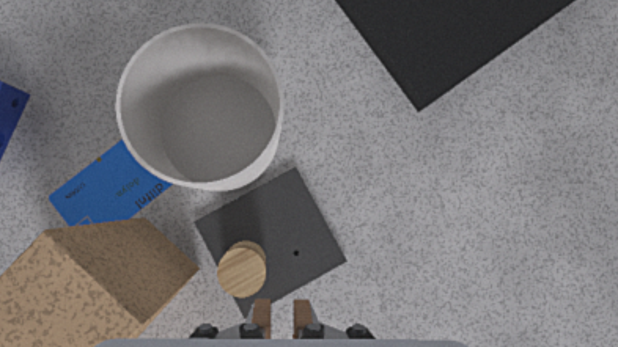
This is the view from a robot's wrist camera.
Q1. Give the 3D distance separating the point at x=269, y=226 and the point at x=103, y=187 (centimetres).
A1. 13.6

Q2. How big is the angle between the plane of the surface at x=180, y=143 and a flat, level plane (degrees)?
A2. 0

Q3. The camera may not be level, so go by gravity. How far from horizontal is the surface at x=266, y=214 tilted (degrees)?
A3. 0

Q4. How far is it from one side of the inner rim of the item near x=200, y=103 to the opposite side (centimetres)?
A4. 9.2

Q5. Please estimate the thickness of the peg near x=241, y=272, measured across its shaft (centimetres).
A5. 3.2

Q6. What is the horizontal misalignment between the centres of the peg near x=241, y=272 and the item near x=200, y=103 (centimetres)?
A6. 10.5

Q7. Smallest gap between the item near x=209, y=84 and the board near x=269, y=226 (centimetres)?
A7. 0.6

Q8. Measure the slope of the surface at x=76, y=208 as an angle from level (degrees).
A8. 0

